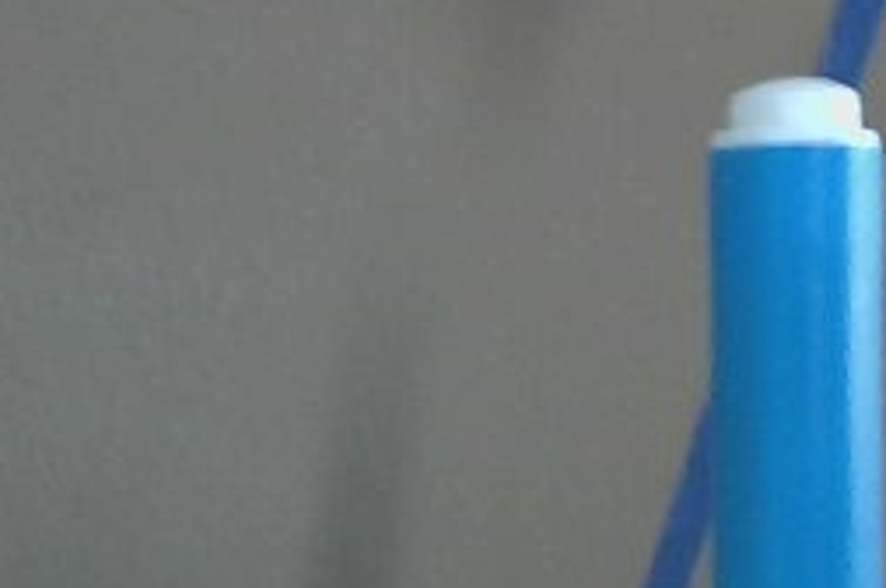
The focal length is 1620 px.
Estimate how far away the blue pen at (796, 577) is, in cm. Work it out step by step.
Physical size ≈ 1.4 cm
Edge pixels: (717, 578), (881, 577)
Apparent size = √((881 − 717)² + (578 − 577)²) = 164 px
Depth = focal length × physical size / apparent size = 1620 × 1.4 / 164 = 13.8 cm
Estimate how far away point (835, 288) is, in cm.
13.7
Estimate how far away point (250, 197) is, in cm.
29.8
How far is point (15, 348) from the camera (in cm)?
30.0
